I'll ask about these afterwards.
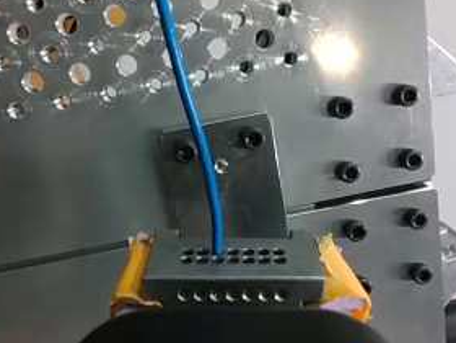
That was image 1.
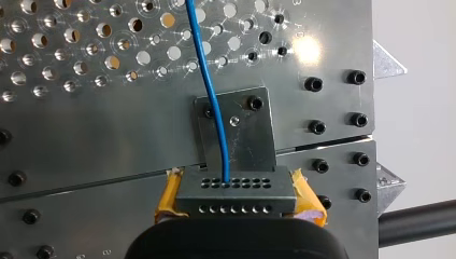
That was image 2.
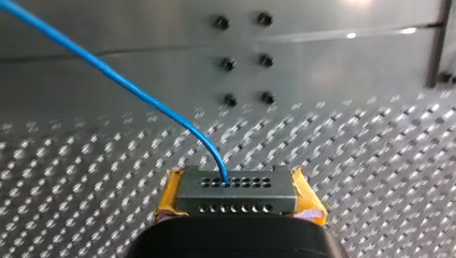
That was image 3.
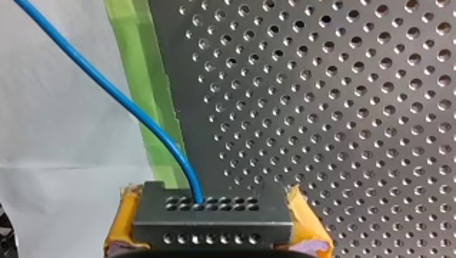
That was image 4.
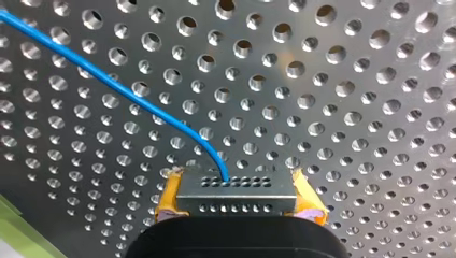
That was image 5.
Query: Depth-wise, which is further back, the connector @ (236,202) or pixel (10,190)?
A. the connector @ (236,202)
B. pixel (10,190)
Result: B
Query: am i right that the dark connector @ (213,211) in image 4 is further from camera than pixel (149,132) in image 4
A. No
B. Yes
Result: A
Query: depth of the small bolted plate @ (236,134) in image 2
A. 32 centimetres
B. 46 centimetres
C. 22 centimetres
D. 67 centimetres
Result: C
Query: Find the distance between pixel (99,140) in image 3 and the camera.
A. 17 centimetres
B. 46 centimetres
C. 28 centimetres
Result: C
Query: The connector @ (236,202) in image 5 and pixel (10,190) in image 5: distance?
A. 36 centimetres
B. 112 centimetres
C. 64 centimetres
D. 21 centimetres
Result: D
